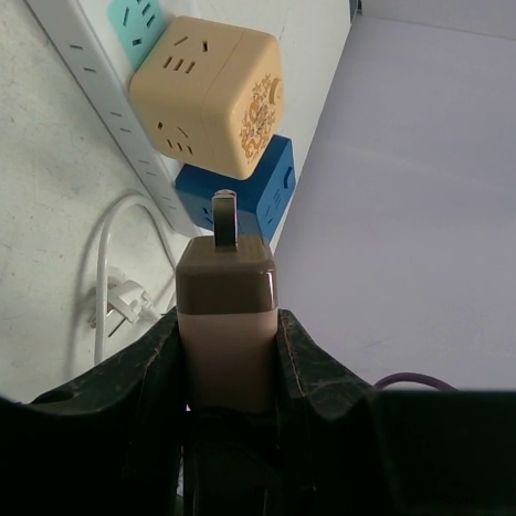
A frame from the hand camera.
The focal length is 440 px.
Can you tell me which way the gripper should slide sideways to avoid the blue cube near (263, 193)?
=> left
Are the fingers to the left of the smooth beige cube near (207, 96)? Return a boolean.
=> false
To put the blue cube near (263, 193) at the smooth beige cube near (207, 96), which way in the frame must it move? Answer with up or down.
=> up
Look at the blue cube near (263, 193). Is the brown plug near (227, 284) closer to the camera than that, or farther?
=> closer
Up or down in the image: which way must the brown plug near (227, 284) move to reach the smooth beige cube near (207, 96)?
=> up
